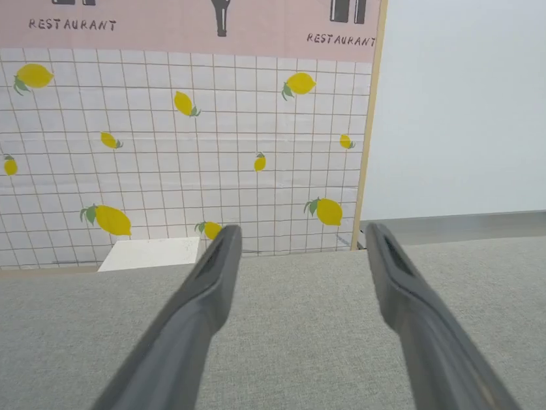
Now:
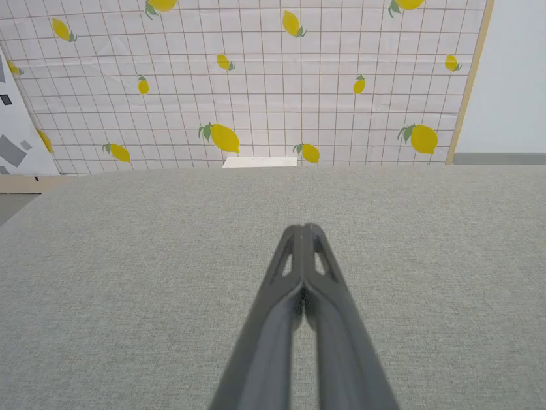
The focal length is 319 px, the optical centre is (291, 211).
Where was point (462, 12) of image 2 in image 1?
[349, 96]
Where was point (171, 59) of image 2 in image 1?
[45, 136]
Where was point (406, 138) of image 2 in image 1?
[312, 212]
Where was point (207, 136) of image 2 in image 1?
[91, 218]
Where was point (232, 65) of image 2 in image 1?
[119, 143]
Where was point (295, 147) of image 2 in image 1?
[197, 226]
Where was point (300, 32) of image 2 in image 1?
[194, 112]
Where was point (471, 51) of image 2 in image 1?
[362, 131]
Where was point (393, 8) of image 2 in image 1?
[285, 92]
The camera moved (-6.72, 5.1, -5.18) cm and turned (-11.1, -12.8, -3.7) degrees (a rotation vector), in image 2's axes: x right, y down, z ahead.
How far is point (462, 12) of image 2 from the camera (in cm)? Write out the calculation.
Match in image 1: (349, 96)
Lens distortion: too large to triangulate
Depth: about 74.5 cm
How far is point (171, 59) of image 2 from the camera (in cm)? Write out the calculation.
Match in image 1: (45, 136)
Lens distortion: too large to triangulate
Depth: about 82.4 cm
